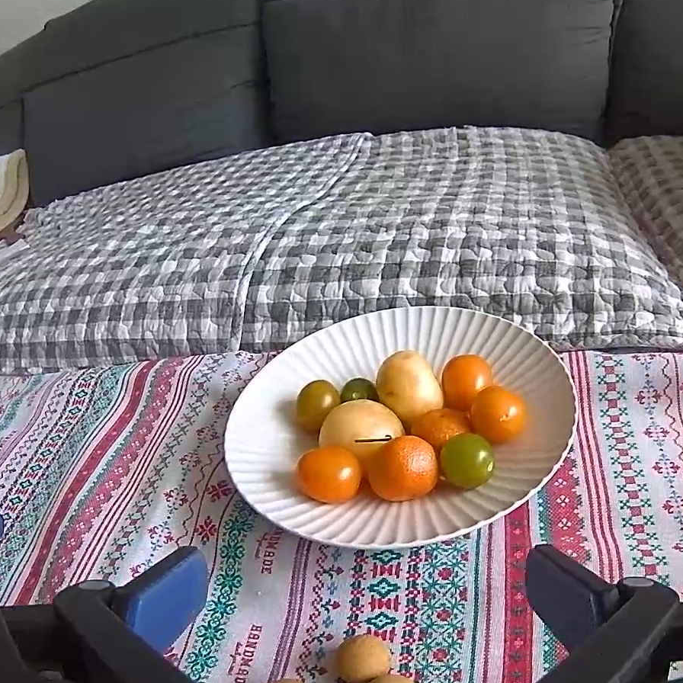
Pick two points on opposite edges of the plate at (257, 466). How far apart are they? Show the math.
Actual size ≈ 20.5 cm
Opposite edges: (229, 474), (572, 382)
Apparent size = √((572 − 229)² + (474 − 382)²) = 355 px
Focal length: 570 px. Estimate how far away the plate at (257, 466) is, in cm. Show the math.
Depth = focal length × actual size / apparent size = 570 × 20.5 / 355 = 32.9 cm
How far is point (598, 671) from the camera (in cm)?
6.4
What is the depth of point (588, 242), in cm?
42.2
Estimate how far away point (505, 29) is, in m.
0.655
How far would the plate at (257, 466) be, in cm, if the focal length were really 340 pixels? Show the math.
Depth = focal length × actual size / apparent size = 340 × 20.5 / 355 = 19.6 cm
